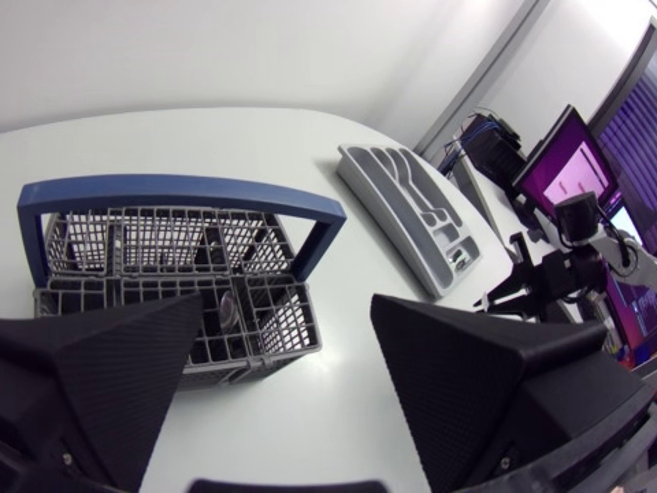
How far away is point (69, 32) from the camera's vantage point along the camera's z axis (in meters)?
0.250

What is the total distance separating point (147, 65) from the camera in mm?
406

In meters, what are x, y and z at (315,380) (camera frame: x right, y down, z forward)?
(-0.012, 0.163, 0.354)

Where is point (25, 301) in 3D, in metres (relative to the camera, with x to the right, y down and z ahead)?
(-0.318, 0.070, 0.208)

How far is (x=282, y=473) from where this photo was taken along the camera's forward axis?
266mm

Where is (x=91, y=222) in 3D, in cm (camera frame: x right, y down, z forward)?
(-18.9, -1.6, 19.5)

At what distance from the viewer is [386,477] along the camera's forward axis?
1.031ft

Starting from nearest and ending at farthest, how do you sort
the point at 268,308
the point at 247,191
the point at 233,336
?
1. the point at 247,191
2. the point at 233,336
3. the point at 268,308

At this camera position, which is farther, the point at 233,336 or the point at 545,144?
the point at 545,144

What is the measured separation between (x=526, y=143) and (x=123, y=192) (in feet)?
7.657

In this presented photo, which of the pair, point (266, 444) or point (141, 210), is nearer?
point (141, 210)

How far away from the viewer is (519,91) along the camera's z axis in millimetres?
1688

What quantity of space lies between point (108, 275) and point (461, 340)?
0.223 m

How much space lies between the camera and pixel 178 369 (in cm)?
8.3

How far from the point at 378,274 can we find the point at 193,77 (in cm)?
50.9

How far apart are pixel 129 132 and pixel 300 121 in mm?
416

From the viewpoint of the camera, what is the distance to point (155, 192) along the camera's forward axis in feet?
0.442

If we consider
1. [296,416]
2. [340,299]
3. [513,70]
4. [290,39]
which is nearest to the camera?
[296,416]

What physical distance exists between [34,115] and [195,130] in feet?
1.026

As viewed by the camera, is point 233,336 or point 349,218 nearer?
point 233,336

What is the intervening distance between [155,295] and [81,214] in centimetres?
10.2

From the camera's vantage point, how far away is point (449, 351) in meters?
0.068

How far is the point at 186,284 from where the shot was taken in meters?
0.220
